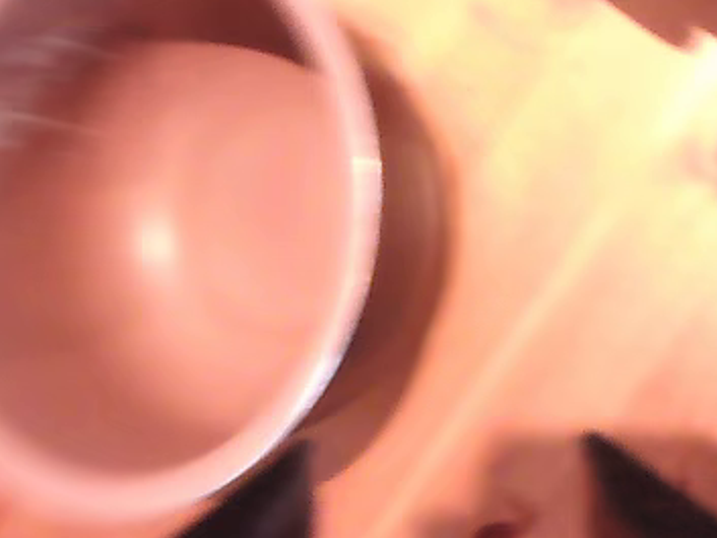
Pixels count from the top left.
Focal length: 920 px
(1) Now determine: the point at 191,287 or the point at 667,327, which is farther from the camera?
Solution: the point at 191,287
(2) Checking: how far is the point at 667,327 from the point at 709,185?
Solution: 50 millimeters
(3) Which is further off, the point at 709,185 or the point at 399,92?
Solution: the point at 399,92
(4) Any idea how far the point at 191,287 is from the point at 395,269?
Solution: 78 millimeters
